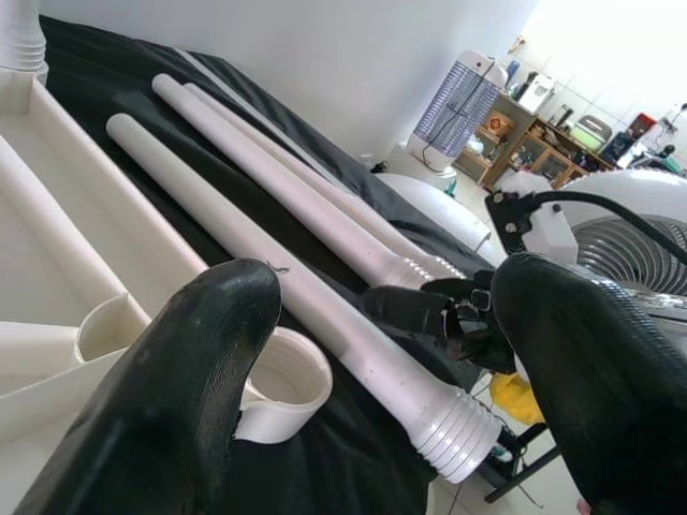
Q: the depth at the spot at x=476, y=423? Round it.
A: 26 cm
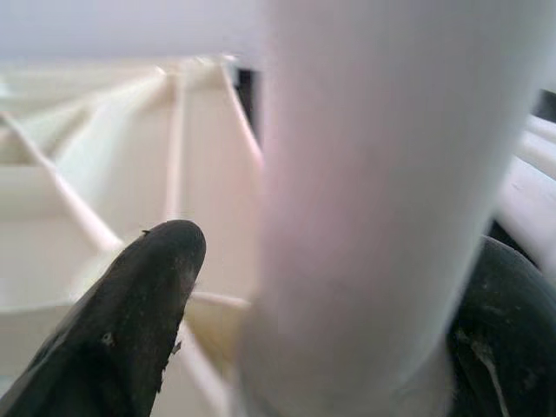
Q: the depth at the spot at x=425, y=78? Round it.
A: 7 cm
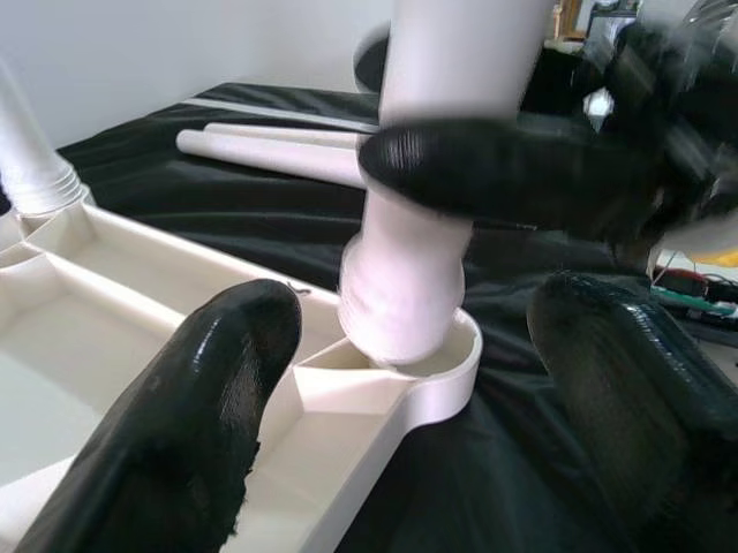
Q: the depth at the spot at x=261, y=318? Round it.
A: 8 cm
